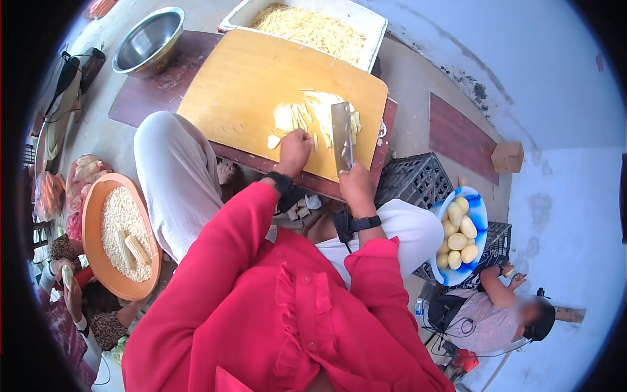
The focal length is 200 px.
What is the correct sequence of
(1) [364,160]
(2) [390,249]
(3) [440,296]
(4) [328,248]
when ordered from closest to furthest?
(2) [390,249], (4) [328,248], (1) [364,160], (3) [440,296]

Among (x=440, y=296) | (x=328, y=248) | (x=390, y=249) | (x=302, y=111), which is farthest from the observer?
(x=440, y=296)

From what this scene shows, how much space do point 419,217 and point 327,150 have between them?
300 millimetres

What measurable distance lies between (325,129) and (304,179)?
0.15 m

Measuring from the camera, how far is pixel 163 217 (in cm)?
26.2

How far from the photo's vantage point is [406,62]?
0.96m

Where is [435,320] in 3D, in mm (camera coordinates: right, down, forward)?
(532, 609, 777)

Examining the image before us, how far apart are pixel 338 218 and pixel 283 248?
0.14m

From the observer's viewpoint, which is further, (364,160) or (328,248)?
(364,160)

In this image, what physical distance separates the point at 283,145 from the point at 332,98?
221 millimetres

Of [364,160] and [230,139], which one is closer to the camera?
[230,139]

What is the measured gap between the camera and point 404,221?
1.460 feet

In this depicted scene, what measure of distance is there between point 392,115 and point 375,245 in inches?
18.72

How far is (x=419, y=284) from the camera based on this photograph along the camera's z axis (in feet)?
3.45

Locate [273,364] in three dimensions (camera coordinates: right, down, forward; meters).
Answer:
(-0.051, 0.145, 0.128)

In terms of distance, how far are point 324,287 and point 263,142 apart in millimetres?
397

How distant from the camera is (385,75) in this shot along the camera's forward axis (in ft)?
3.03

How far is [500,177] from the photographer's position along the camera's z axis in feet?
4.30

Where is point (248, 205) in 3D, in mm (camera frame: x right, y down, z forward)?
(-138, 10, 321)

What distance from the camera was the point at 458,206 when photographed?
638 millimetres

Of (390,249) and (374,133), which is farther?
(374,133)

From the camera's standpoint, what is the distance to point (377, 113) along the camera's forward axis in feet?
1.96

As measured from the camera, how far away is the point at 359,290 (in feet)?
1.27
